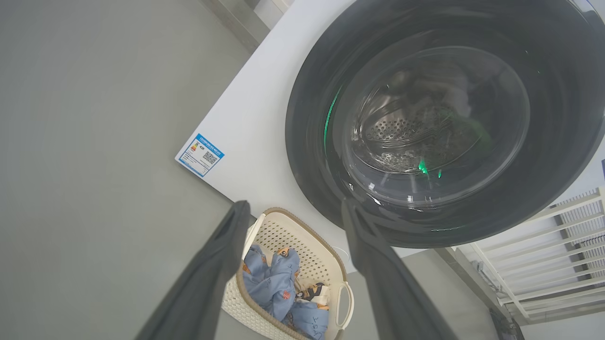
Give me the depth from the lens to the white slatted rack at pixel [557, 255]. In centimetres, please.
127 centimetres
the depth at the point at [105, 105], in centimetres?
46 centimetres
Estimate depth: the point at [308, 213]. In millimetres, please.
533 millimetres
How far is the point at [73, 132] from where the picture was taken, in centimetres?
39 centimetres
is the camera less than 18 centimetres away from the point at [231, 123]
no
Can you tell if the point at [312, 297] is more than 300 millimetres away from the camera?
yes
